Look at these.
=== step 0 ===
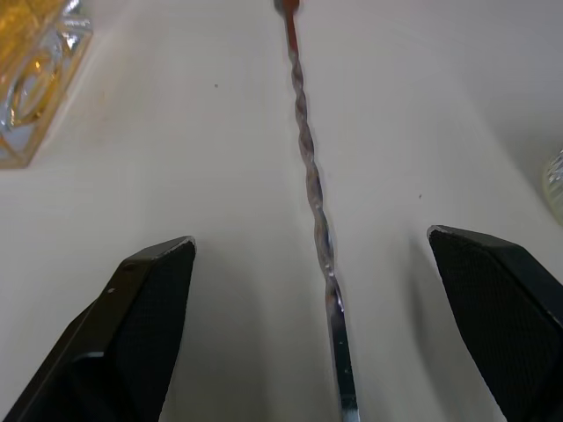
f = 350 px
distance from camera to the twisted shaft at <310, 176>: 5 in
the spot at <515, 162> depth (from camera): 6 in
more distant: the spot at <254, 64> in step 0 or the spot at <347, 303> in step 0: the spot at <254, 64> in step 0
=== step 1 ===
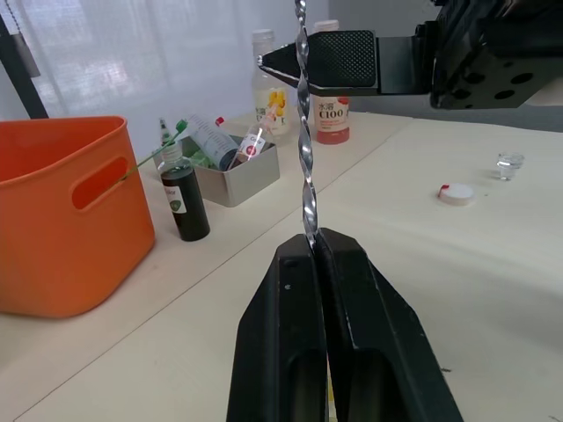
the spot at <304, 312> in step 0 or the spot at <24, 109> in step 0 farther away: the spot at <24, 109> in step 0
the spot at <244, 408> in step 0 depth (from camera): 3 in
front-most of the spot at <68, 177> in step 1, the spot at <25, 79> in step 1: the spot at <68, 177> in step 1
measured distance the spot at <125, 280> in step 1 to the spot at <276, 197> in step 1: 9 in
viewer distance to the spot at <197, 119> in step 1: 21 in
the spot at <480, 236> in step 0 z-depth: 3 in
